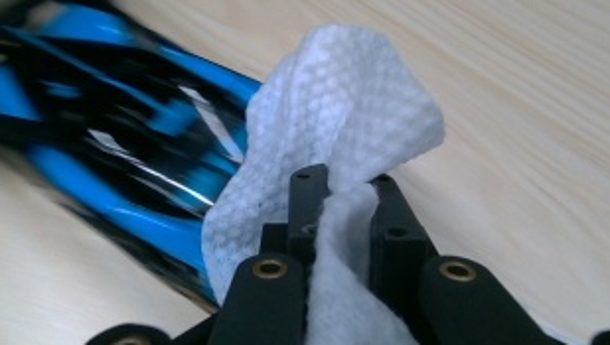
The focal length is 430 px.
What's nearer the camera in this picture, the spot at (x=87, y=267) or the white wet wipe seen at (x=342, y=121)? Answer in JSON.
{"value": "white wet wipe seen at (x=342, y=121)"}
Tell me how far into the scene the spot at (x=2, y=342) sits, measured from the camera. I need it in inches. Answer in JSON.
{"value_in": 4.6}
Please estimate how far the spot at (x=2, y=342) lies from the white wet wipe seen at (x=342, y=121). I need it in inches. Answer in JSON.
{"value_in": 4.3}
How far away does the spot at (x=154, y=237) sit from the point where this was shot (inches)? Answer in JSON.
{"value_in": 4.3}
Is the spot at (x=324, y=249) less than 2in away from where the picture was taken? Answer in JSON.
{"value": false}
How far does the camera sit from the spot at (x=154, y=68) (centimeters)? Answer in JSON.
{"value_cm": 13.7}
